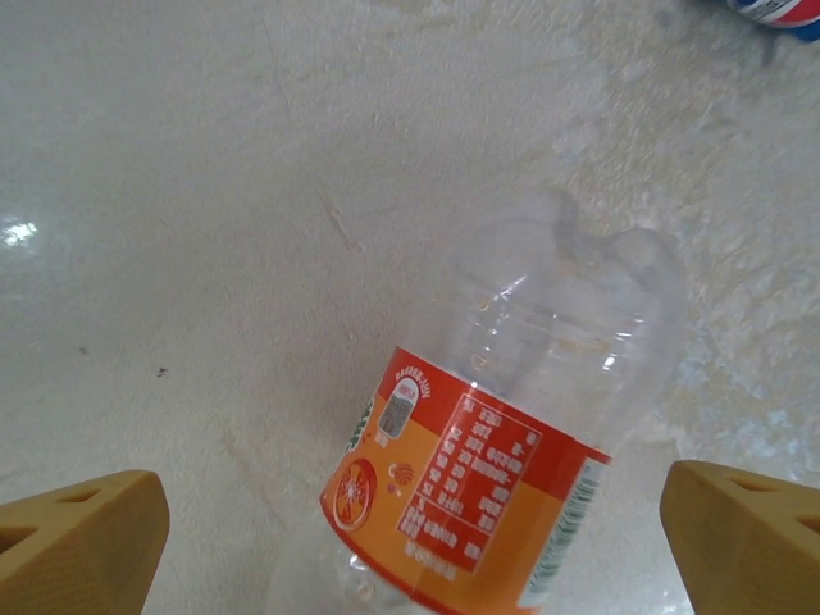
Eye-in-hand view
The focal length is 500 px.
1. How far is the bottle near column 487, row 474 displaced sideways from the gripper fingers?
right: 0.015 m
